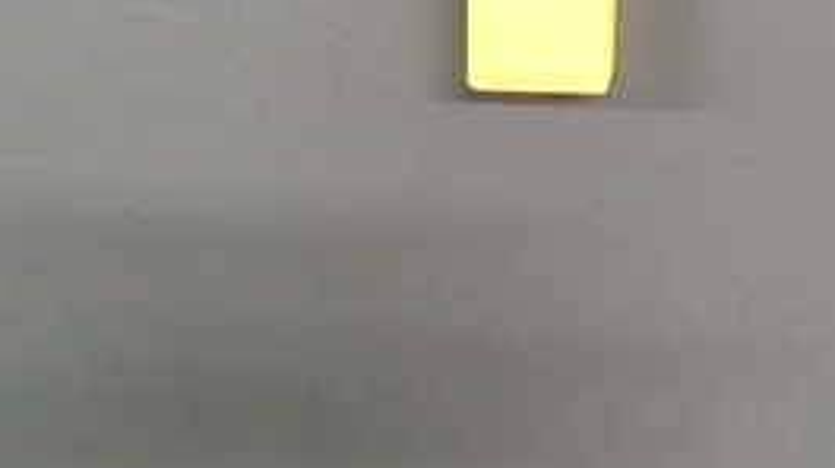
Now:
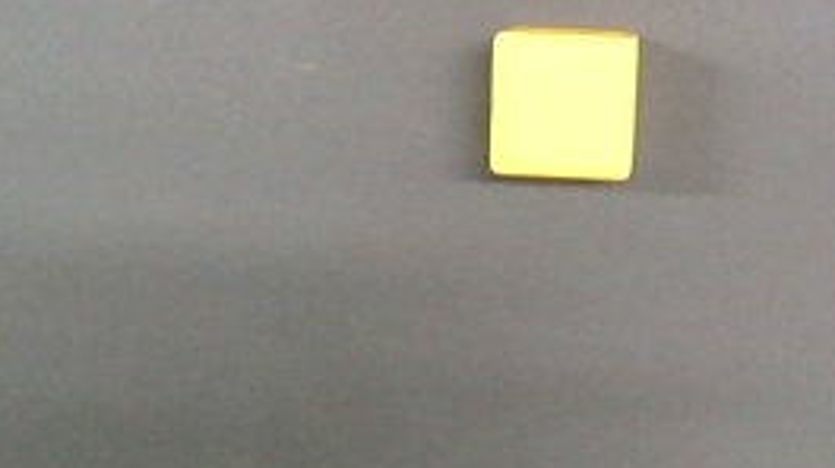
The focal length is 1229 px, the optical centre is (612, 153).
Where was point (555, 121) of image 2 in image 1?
[532, 38]
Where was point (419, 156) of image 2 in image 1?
[399, 77]
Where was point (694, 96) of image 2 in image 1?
[673, 12]
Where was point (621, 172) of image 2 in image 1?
[600, 86]
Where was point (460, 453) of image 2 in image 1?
[447, 373]
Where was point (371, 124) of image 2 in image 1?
[351, 46]
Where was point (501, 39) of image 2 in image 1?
out of view
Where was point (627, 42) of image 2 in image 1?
out of view
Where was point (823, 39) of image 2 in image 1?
out of view
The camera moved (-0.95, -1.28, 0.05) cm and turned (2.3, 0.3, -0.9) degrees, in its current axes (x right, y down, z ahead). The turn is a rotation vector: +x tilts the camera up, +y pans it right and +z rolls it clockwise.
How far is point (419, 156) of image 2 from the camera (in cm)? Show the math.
Same point in image 1: (399, 77)
Lens distortion: small
Corrected for the turn = (399, 77) rotated by (-2.3, -0.3, 0.9) degrees = (394, 123)
Parallax in y = 123 − 156 = -33 px
Pixels from centre = 123 − 153 = -30 px
Depth = (focal length × move down − pixels from centre × move ahead) ÷ parallax = (1229 × (-1.28) − (-30) × 0.05) ÷ (-33) = (-1573.12 − (-1.5)) ÷ (-33) = -1571.62 ÷ (-33) = 47.6 cm
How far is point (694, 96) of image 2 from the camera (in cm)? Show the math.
Same point in image 1: (673, 12)
Lens distortion: small
Corrected for the turn = (673, 12) rotated by (-2.3, -0.3, 0.9) degrees = (668, 63)
Parallax in y = 63 − 96 = -33 px
Pixels from centre = 63 − 153 = -90 px
Depth = (focal length × move down − pixels from centre × move ahead) ÷ parallax = (1229 × (-1.28) − (-90) × 0.05) ÷ (-33) = (-1573.12 − (-4.5)) ÷ (-33) = -1568.62 ÷ (-33) = 47.5 cm
